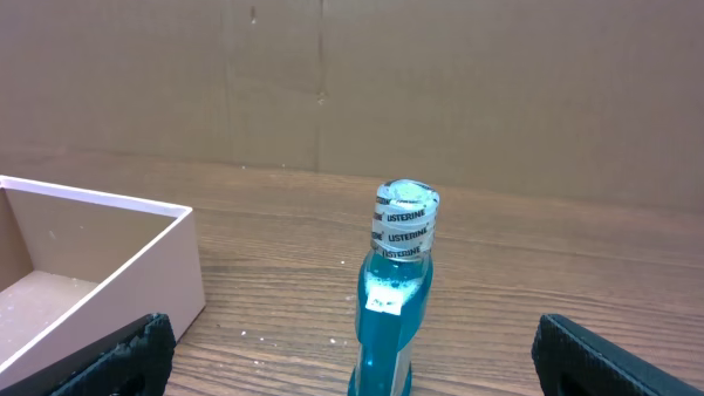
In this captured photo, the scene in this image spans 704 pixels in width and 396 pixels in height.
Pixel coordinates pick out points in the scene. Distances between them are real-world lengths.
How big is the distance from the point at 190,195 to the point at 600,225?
58.3 cm

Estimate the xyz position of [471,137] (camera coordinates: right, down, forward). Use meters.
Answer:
(0.181, -0.092, 0.578)

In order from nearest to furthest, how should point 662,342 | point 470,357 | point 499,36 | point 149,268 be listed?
1. point 149,268
2. point 470,357
3. point 662,342
4. point 499,36

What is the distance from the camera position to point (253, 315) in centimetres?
34.4

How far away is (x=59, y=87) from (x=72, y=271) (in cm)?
41.3

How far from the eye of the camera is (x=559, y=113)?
1.795 ft

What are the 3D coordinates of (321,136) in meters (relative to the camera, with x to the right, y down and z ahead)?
(-0.048, -0.098, 0.603)

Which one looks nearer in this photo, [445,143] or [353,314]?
[353,314]

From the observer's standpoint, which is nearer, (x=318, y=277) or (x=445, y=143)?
(x=318, y=277)

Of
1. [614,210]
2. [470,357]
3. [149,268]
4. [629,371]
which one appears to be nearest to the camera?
[629,371]

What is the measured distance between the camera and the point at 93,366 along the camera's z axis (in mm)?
68

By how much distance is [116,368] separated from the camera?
0.074 metres

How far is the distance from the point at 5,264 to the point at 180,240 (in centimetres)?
19.8

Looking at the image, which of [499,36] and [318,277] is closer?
[318,277]

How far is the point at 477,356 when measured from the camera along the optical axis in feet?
1.053

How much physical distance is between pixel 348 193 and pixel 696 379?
41.6 cm

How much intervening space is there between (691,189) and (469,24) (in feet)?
1.400

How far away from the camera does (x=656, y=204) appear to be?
0.594 metres

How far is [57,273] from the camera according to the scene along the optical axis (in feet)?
1.204

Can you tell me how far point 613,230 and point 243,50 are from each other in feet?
1.924

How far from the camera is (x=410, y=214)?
7.16 inches

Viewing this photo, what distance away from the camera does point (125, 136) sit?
2.103ft

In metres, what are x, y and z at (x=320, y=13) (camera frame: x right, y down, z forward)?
(-0.044, -0.254, 0.521)
